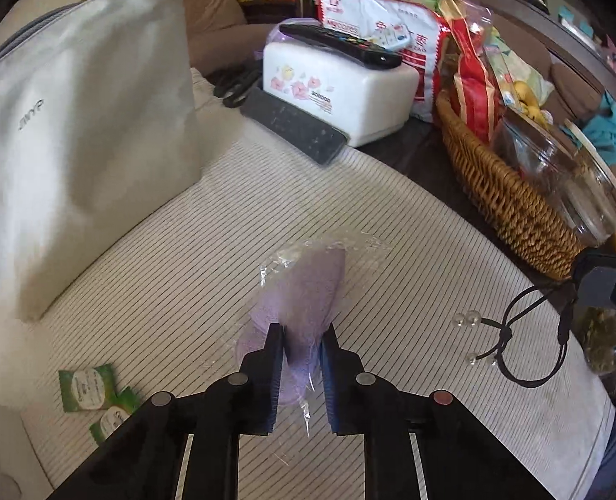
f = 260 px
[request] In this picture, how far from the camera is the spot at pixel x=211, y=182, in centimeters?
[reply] Roughly 22.6 cm
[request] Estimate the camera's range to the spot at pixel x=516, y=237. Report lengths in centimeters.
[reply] Roughly 18.7 cm
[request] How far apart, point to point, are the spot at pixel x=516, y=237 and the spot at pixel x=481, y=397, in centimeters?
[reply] Roughly 15.2 cm
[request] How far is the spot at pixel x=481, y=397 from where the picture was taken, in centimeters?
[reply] Roughly 13.0 cm
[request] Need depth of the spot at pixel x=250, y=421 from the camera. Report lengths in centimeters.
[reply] Roughly 6.3 cm
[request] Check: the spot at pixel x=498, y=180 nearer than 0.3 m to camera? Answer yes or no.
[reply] Yes
